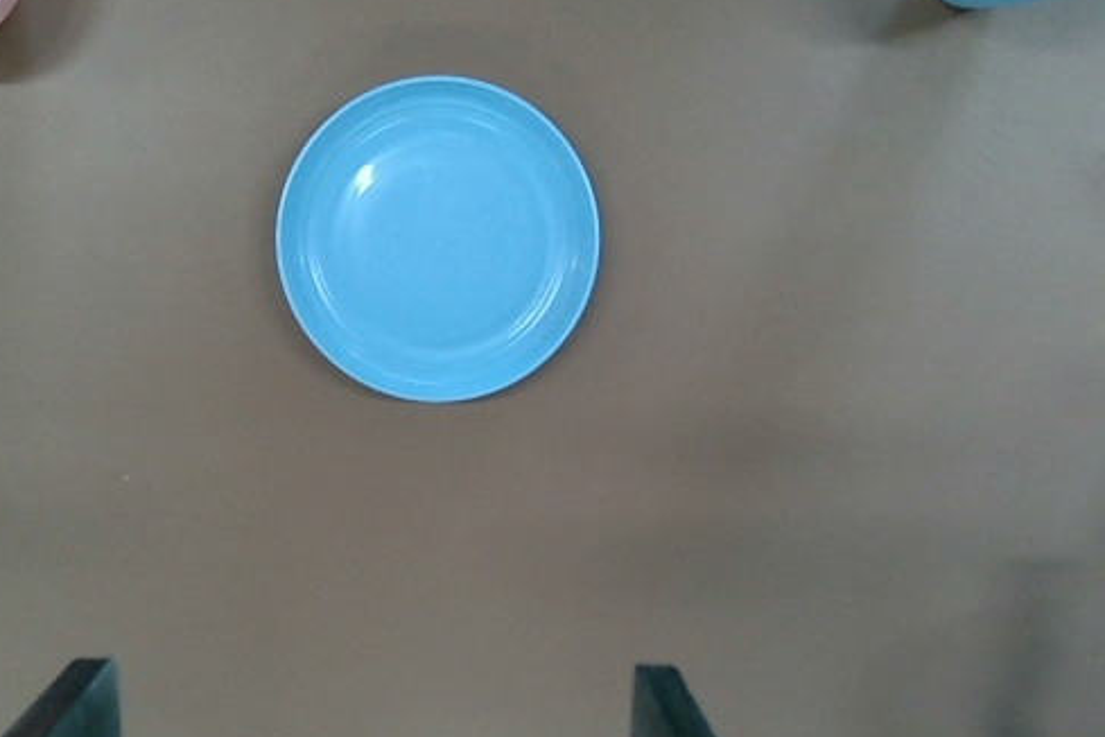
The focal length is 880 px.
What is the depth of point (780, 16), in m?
0.538
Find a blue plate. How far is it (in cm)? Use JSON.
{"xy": [439, 238], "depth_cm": 55.5}
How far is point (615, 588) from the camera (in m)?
0.597
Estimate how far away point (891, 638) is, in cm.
60.2
